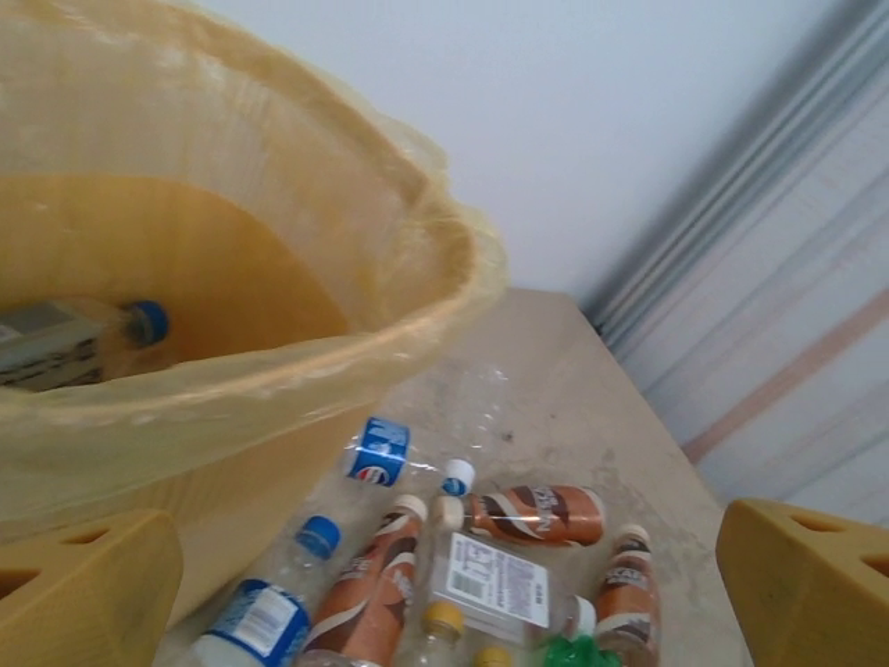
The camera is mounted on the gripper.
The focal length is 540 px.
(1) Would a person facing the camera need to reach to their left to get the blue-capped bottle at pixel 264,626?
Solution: no
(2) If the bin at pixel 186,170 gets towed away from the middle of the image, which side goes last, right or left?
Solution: right
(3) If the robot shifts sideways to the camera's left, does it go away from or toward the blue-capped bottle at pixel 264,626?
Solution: toward
